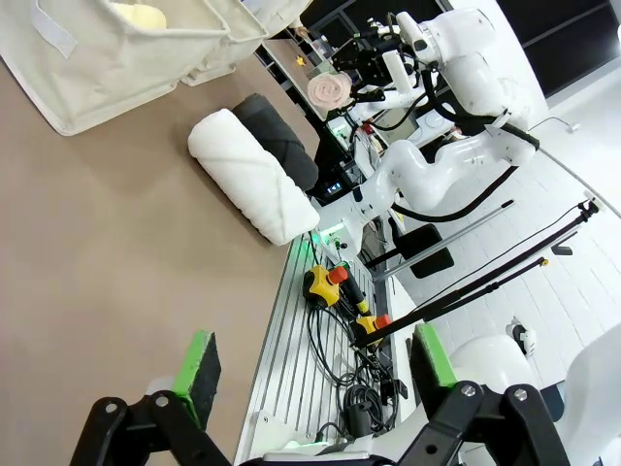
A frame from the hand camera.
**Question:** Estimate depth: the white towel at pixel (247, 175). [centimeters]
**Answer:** 45.7 centimeters

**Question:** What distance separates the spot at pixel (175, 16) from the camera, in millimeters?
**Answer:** 451 millimeters

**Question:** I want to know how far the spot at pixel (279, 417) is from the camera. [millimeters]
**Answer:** 536 millimeters

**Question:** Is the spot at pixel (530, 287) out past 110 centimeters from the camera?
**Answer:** Yep

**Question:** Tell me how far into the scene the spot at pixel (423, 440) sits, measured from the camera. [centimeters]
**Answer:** 7.0 centimeters

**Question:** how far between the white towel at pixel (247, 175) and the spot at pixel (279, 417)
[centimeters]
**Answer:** 39.3 centimeters

